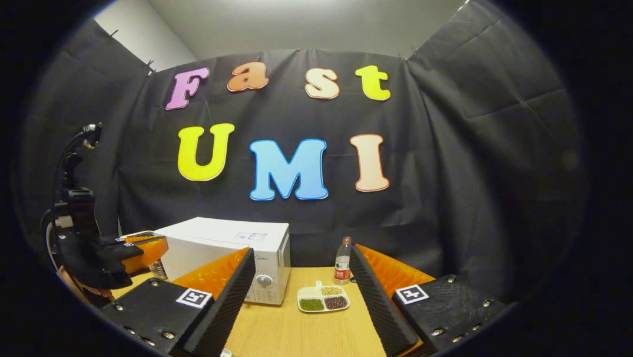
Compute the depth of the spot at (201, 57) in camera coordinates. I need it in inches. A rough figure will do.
70 in
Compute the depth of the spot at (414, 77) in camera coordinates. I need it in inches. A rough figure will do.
34 in
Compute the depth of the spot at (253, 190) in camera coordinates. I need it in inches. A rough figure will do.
31 in
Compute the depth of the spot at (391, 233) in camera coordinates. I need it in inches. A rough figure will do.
32 in
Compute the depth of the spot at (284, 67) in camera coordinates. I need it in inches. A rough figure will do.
33 in
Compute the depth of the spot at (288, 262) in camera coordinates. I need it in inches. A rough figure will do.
25 in
